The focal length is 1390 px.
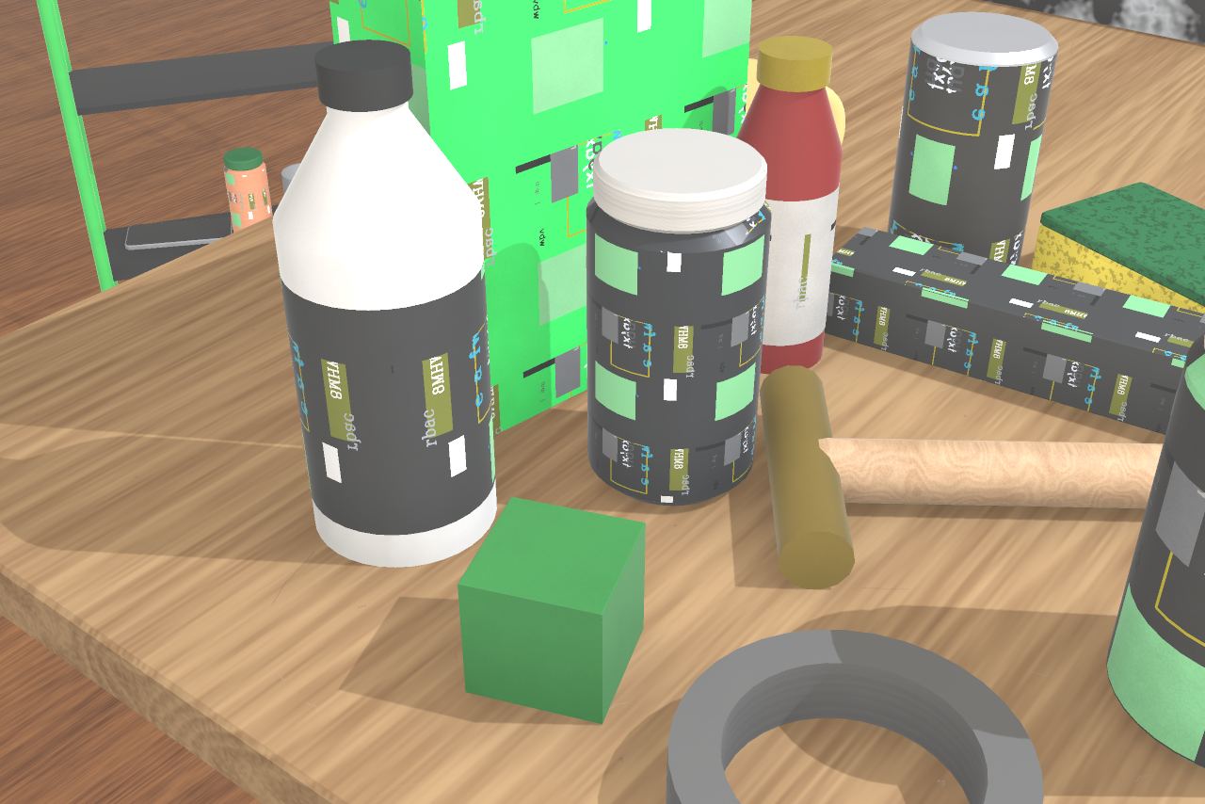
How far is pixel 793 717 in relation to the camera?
17.44 inches

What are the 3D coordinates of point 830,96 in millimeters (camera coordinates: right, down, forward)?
(119, -159, 725)

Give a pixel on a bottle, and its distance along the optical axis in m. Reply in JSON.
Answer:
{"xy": [795, 193], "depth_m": 0.572}

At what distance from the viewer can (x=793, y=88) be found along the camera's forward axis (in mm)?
556

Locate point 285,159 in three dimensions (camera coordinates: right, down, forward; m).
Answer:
(-0.695, -0.532, 3.054)

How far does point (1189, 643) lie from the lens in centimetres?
40.7

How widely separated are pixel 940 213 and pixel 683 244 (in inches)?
8.98

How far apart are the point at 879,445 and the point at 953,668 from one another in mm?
119

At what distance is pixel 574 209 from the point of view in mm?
557

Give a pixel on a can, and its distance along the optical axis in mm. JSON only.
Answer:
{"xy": [972, 132], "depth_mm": 631}

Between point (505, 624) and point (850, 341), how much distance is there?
27.4 cm

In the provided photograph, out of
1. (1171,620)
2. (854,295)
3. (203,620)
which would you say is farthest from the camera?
(854,295)

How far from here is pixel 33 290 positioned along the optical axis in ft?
8.372

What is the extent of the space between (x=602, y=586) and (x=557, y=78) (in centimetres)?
20.2

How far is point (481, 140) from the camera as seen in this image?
20.01 inches

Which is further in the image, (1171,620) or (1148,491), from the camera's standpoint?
(1148,491)

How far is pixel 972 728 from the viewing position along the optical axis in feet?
1.344

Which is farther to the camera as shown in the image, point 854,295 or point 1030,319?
point 854,295

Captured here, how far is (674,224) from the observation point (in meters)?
0.470
